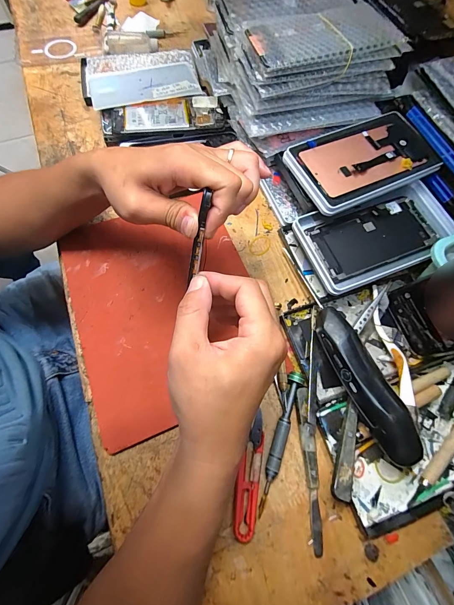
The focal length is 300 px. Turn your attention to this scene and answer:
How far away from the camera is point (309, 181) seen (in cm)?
33.2

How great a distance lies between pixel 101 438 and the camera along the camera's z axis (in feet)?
0.979

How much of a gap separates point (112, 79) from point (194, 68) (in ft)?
0.430

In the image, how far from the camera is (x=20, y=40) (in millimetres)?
439

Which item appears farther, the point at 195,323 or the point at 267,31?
the point at 267,31

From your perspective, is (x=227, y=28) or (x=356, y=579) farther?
(x=227, y=28)

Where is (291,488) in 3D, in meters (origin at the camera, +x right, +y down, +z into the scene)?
(0.059, 0.169, 0.310)

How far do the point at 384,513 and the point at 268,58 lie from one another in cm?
46.3

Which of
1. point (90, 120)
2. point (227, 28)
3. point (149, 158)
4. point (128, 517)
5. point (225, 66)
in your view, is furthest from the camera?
point (90, 120)

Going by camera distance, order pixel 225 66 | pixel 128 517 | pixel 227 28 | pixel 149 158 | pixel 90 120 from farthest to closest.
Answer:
pixel 90 120 > pixel 225 66 > pixel 227 28 > pixel 128 517 > pixel 149 158

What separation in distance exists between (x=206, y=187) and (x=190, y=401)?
0.145 m

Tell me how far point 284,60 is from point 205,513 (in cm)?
40.6

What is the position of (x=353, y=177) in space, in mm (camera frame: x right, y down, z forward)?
(150, -152, 341)

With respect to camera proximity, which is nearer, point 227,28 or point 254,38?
point 254,38

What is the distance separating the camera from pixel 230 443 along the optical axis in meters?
0.203

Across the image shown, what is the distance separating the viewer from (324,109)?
0.361 meters

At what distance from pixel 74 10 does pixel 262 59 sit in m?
0.472

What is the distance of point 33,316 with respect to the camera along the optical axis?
1.527 feet

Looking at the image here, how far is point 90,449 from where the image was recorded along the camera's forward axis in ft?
1.431

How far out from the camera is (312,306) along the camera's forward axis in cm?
35.3

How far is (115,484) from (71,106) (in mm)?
511

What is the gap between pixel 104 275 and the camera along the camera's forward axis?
0.344 metres

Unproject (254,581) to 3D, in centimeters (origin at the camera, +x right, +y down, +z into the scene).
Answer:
(2.2, 23.0, 28.9)
